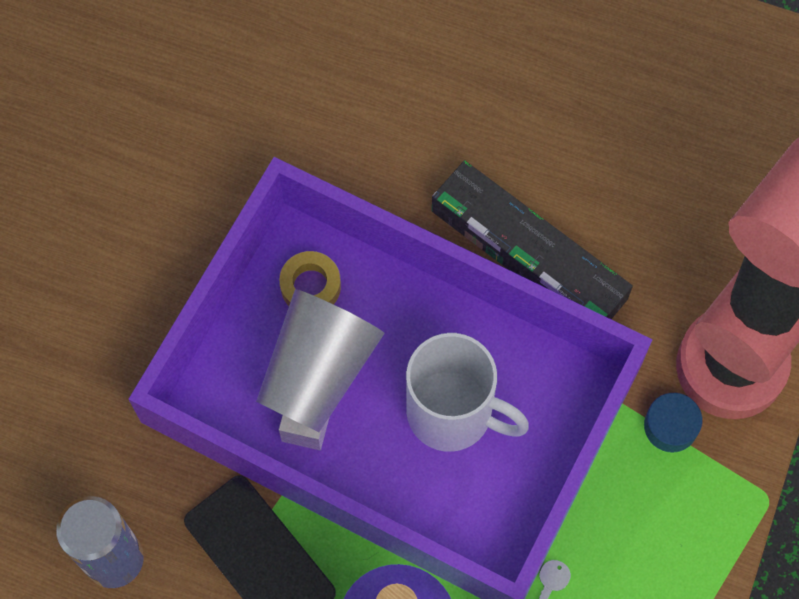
Pick the nearer of the can at (100, 542) and pixel (251, 273). -> The can at (100, 542).
the depth at the cup at (315, 359)? -> About 1.46 meters.
What's the camera depth reading for pixel (681, 345)? -> About 1.56 meters.
I want to know how far the box at (527, 241) is from the camera. -> About 1.58 meters.
What's the camera depth reading for pixel (613, 259)? -> About 1.62 meters.
i need the depth for pixel (44, 530) -> About 1.54 meters.
Can you measure the can at (100, 542) to the box at (527, 241)? -> About 0.48 meters.
